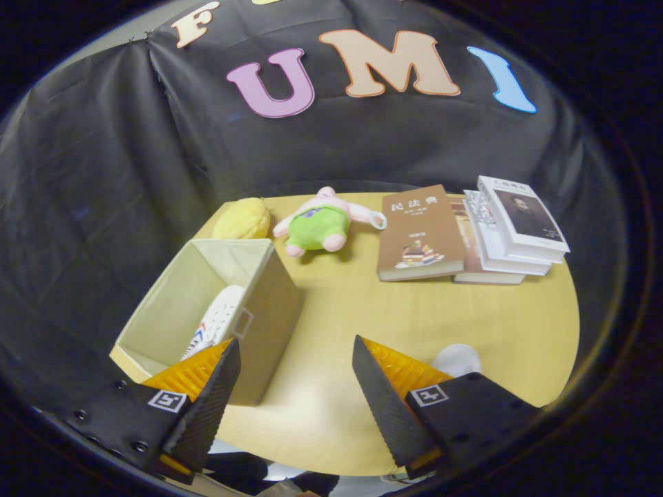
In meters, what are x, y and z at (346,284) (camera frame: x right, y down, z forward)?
(0.030, 0.078, 0.434)

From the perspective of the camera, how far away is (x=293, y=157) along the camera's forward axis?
2.564 ft

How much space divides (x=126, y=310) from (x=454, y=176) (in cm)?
134.6

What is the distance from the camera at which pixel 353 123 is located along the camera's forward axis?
62.7 cm

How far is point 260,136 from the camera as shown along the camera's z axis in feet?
2.40

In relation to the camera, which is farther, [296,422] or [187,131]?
[187,131]

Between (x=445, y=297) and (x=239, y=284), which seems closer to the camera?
(x=445, y=297)

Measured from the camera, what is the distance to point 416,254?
389 millimetres

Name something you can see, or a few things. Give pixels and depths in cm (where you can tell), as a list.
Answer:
- white shoe (217, 321)
- brown book (419, 235): 42.2 cm
- table (472, 317): 32.4 cm
- yellow plush (241, 218): 54.3 cm
- storage box (264, 325): 28.7 cm

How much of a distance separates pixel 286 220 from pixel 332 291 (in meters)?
0.22

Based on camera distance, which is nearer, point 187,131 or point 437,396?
point 437,396

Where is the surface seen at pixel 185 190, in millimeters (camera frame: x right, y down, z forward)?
(-629, -303, 819)

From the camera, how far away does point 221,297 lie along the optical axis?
0.42 m

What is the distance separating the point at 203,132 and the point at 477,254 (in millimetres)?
1056

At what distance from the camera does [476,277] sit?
359 millimetres

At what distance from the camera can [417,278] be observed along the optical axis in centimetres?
39.0

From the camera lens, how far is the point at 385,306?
1.251 ft

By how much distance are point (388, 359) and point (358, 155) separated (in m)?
0.75
